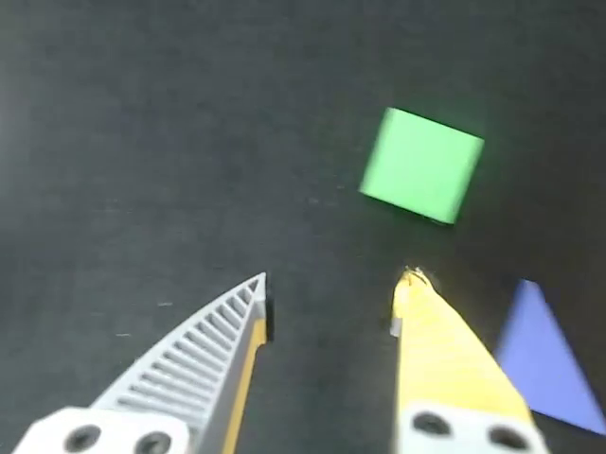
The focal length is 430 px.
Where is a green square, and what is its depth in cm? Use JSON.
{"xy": [420, 165], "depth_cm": 16.3}
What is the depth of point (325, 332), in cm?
18.0
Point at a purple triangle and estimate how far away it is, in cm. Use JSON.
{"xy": [545, 358], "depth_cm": 17.0}
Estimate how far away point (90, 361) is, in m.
0.19
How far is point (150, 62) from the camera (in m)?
0.18
